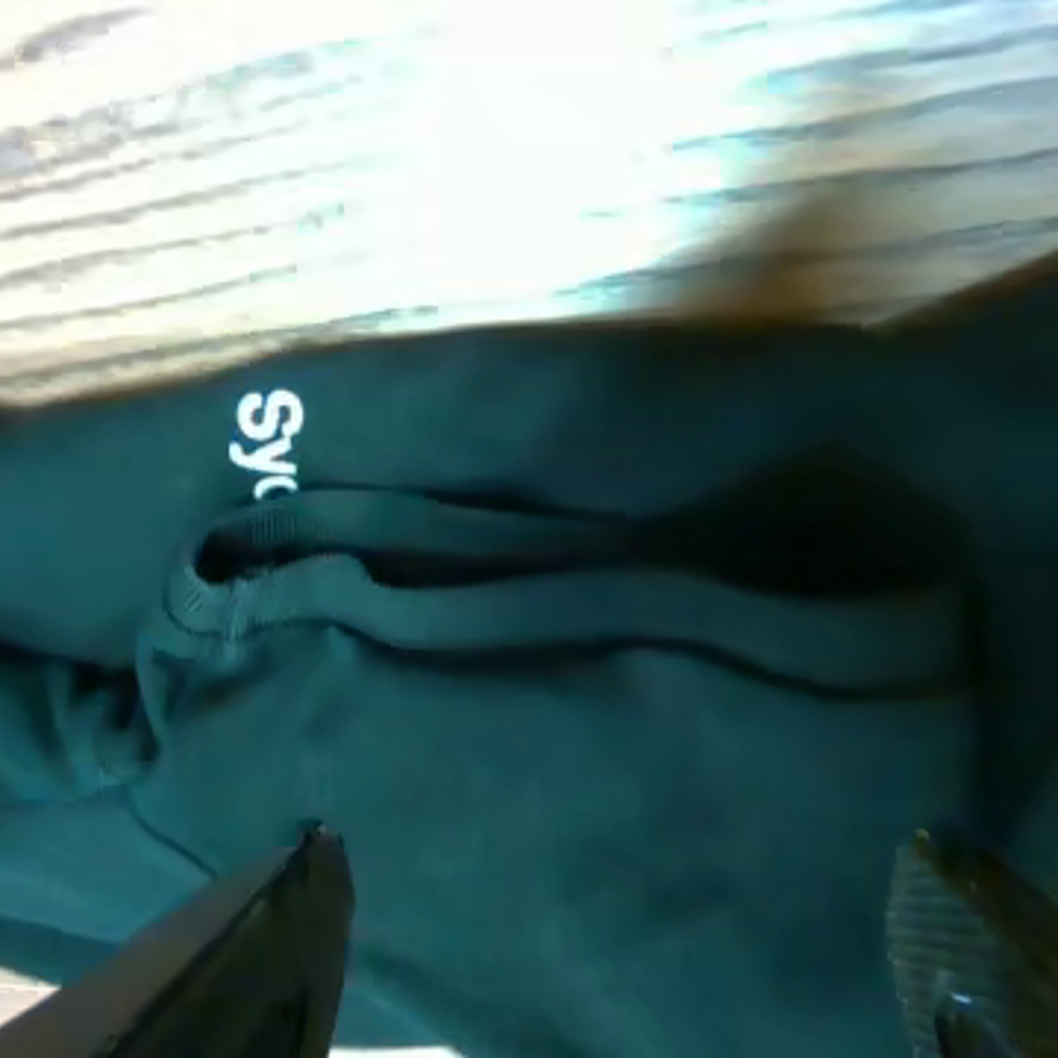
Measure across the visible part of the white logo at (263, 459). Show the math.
Physical span ≈ 2.1 cm
Edges: (258, 498), (272, 393)
Span in the image = sqrt((272 - 258)^2 + (498 - 393)^2) = 106 px
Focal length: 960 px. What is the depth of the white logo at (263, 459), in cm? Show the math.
Distance = focal length * physical span / span in the image = 960 * 2.1 / 106 = 19.0 cm
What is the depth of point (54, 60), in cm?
16.4
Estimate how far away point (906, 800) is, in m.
0.178
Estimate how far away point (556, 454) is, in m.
0.174
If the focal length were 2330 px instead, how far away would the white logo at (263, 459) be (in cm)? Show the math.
Distance = focal length * physical span / span in the image = 2330 * 2.1 / 106 = 46.2 cm
